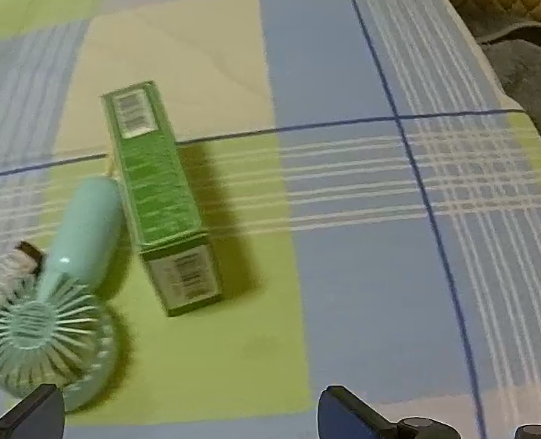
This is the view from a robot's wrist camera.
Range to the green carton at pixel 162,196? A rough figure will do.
0.24 m
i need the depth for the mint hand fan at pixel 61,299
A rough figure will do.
0.24 m
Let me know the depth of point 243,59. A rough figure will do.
0.38 m
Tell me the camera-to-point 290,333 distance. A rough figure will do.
0.25 m
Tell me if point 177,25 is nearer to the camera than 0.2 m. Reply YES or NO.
NO
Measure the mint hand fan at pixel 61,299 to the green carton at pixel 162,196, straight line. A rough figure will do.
0.07 m
